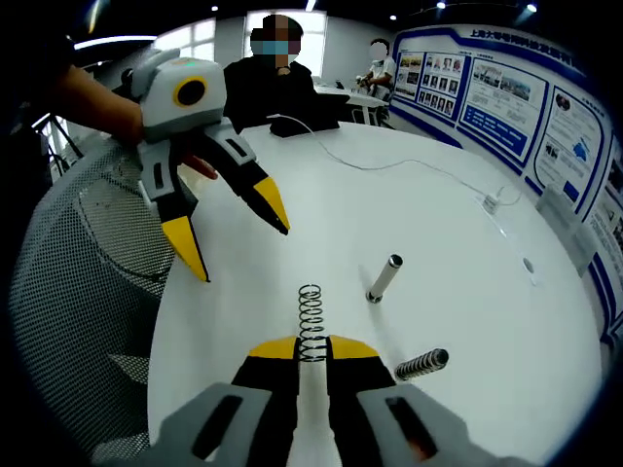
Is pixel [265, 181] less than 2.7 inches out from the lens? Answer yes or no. no
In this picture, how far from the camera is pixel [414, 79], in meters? about 2.492 meters
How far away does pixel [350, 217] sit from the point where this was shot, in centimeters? about 27.5 centimeters
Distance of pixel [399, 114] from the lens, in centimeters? about 330.9 centimeters
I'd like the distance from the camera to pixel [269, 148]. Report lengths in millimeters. about 428 millimeters
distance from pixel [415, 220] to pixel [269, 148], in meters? about 0.345 meters
